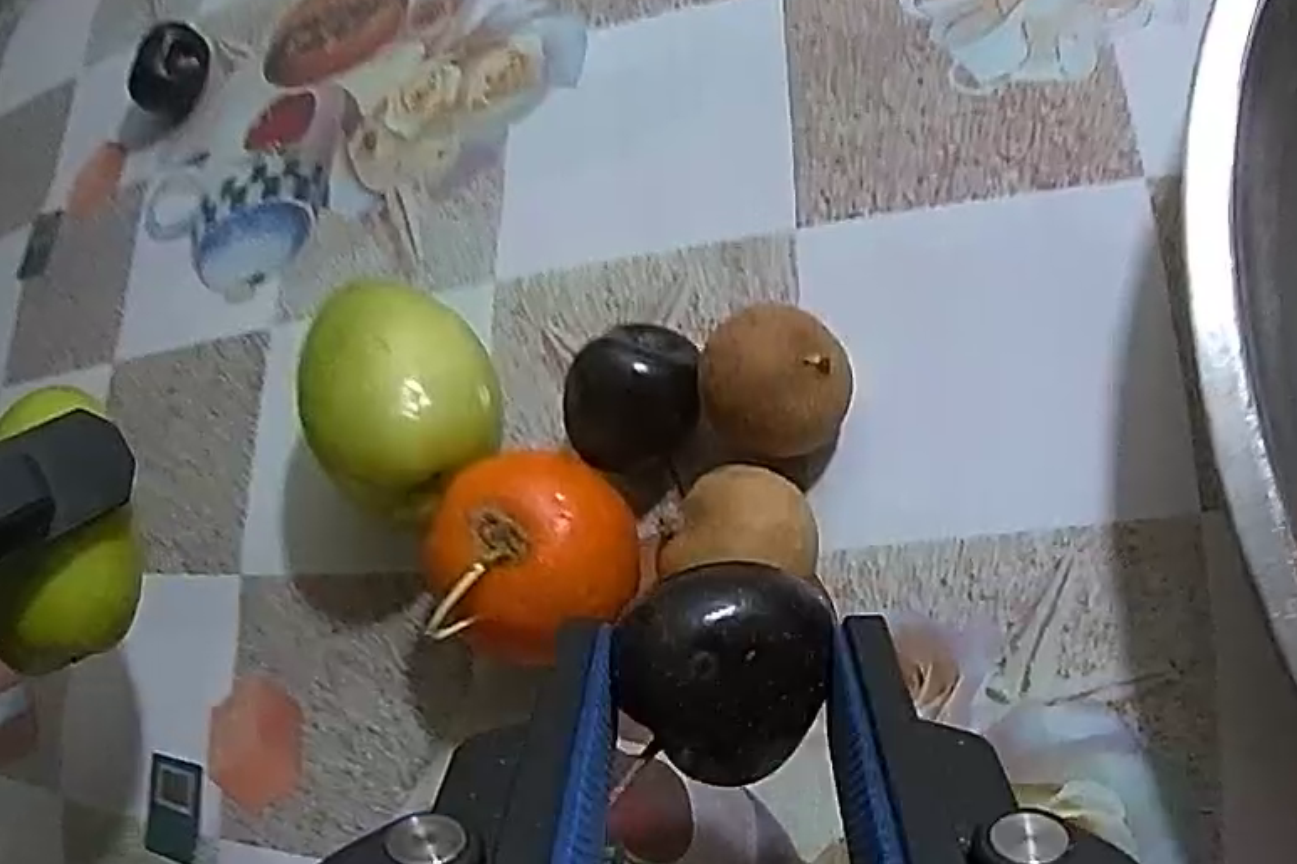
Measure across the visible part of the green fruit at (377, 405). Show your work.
Physical size ≈ 3.8 cm
Edges: (319, 463), (464, 321)
Size in the image = √((464 - 319)² + (463 - 321)²) = 203 px
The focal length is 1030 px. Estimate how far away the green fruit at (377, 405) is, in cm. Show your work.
Distance = focal length · physical size / size in the image = 1030 · 3.8 / 203 = 19.3 cm
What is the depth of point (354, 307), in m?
0.19
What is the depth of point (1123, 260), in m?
0.17
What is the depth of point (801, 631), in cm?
11.8
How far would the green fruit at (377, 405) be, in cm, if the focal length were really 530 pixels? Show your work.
Distance = focal length · physical size / size in the image = 530 · 3.8 / 203 = 9.9 cm
